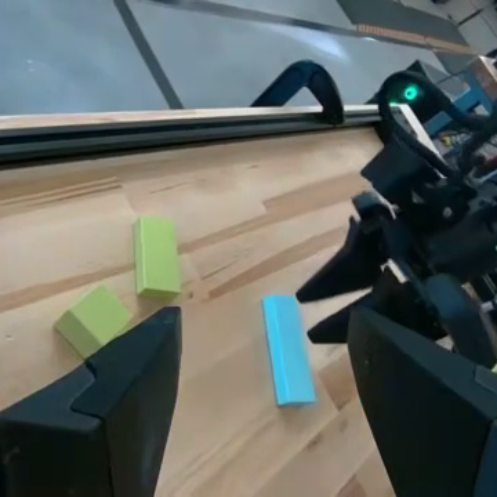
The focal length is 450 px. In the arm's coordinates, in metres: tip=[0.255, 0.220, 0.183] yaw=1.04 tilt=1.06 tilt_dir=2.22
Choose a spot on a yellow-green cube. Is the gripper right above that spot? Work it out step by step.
Yellow-green cube: at (93, 322)
Going straight down, the gripper lands at: (52, 451)
Error right in the picture ≈ 0.001 m
Error up in the picture ≈ 0.068 m
Picture right, in the arm's axes = (cos(yaw), sin(yaw)) = (cos(1.04), sin(1.04)) = (0.506, 0.862)
Picture up, in the arm's axes = (-sin(yaw), cos(yaw)) = (-0.862, 0.506)
Move = error right · picture right + error up · picture up = 0.001 · (0.506, 0.862) + 0.068 · (-0.862, 0.506) = (-0.058, 0.035) m
Goal = tip + move = (0.255, 0.220) + (-0.058, 0.035) = (0.197, 0.255) m
Distance to move = √((-0.058)² + 0.035²) = 0.068 m
Lined up (within 0.02 m)? 0.068 ≥ 0.02, so no
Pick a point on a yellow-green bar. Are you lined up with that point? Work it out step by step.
Yellow-green bar: at (156, 260)
Going straight down, the gripper lands at: (52, 451)
Error right in the picture ≈ 0.043 m
Error up in the picture ≈ 0.133 m
Picture right, in the arm's axes = (cos(yaw), sin(yaw)) = (cos(1.04), sin(1.04)) = (0.506, 0.862)
Picture up, in the arm's axes = (-sin(yaw), cos(yaw)) = (-0.862, 0.506)
Move = error right · picture right + error up · picture up = 0.043 · (0.506, 0.862) + 0.133 · (-0.862, 0.506) = (-0.093, 0.104) m
Goal = tip + move = (0.255, 0.220) + (-0.093, 0.104) = (0.162, 0.324) m
Distance to move = √((-0.093)² + 0.104²) = 0.140 m
Lined up (within 0.02 m)? 0.140 ≥ 0.02, so no
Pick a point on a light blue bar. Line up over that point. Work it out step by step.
Light blue bar: at (291, 374)
Going straight down, the gripper lands at: (52, 451)
Error right in the picture ≈ 0.167 m
Error up in the picture ≈ 0.071 m
Picture right, in the arm's axes = (cos(yaw), sin(yaw)) = (cos(1.04), sin(1.04)) = (0.506, 0.862)
Picture up, in the arm's axes = (-sin(yaw), cos(yaw)) = (-0.862, 0.506)
Move = error right · picture right + error up · picture up = 0.167 · (0.506, 0.862) + 0.071 · (-0.862, 0.506) = (0.023, 0.180) m
Goal = tip + move = (0.255, 0.220) + (0.023, 0.180) = (0.278, 0.400) m
Distance to move = √(0.023² + 0.180²) = 0.181 m
Lined up to begin with (within 0.02 m)? 0.181 ≥ 0.02, so no
